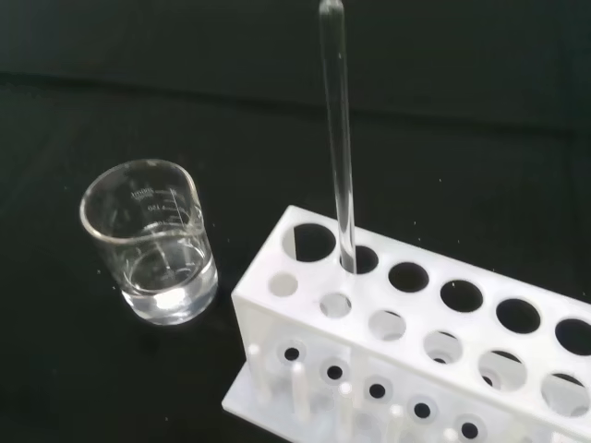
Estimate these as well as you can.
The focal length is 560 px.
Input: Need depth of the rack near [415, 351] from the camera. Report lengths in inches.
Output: 10.7 in
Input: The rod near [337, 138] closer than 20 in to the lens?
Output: yes
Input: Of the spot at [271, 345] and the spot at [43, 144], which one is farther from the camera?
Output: the spot at [43, 144]
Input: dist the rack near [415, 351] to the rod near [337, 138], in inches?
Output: 4.5 in
